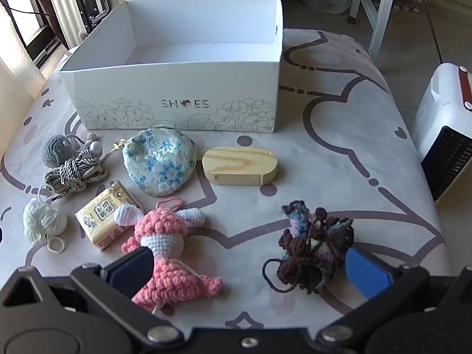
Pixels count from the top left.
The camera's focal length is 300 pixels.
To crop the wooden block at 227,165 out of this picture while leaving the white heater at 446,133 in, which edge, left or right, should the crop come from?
Left

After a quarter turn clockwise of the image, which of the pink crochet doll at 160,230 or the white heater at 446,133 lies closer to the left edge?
The pink crochet doll

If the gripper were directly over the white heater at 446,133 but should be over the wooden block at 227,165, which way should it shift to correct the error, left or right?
Left

